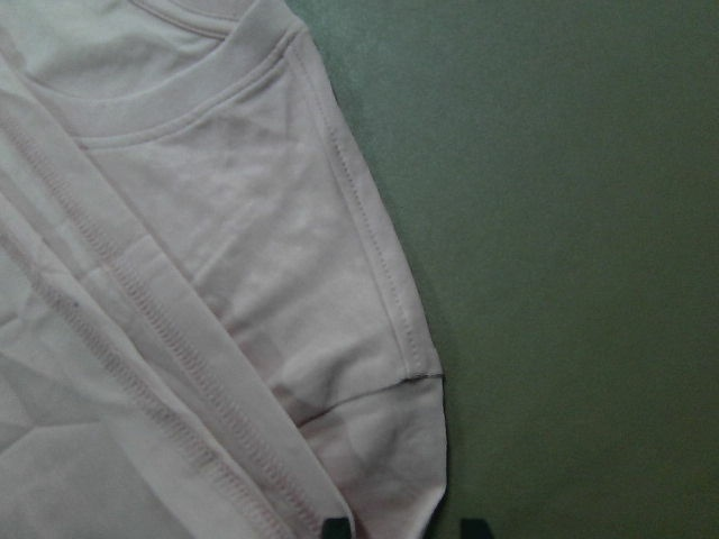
Q: distance camera the spot at [371, 292]
Use centimetres.
A: ~17.2 cm
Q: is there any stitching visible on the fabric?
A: yes, there are lines of stitching along its edges and seams.
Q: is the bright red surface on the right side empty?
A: the surface on the right is empty, but it's dark green rather than bright red.
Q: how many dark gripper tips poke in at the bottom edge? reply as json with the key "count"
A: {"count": 2}
